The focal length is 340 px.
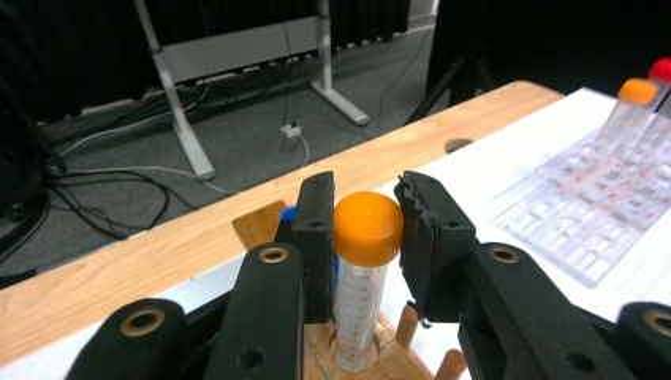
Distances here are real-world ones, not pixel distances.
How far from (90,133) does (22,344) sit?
1.646 metres

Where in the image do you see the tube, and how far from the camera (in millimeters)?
[361,274], 90 millimeters

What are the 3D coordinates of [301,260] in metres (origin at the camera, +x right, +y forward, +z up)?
(-0.007, 0.068, -0.014)

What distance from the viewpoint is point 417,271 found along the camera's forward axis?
8.0cm

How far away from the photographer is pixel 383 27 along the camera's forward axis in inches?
93.69

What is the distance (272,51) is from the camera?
159.9cm

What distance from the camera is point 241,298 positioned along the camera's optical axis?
0.057 m

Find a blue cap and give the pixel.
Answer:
(288, 214)

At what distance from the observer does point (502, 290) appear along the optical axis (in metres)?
0.059

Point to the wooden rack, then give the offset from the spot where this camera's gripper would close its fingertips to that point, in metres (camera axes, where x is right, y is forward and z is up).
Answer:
(380, 358), offset (0.010, 0.037, -0.066)

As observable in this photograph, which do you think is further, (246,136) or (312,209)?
(246,136)

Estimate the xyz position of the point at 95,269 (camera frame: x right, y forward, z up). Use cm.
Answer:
(-22.1, 31.4, -7.3)

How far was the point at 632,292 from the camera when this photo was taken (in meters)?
0.267

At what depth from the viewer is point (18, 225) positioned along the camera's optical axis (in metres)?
1.155

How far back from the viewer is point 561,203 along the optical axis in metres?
0.331

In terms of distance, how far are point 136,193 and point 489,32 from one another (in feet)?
4.911

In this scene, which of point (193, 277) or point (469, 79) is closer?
point (193, 277)

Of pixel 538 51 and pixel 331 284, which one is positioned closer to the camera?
pixel 331 284

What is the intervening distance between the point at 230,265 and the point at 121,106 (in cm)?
189.6

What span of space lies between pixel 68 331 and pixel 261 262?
11.82 inches
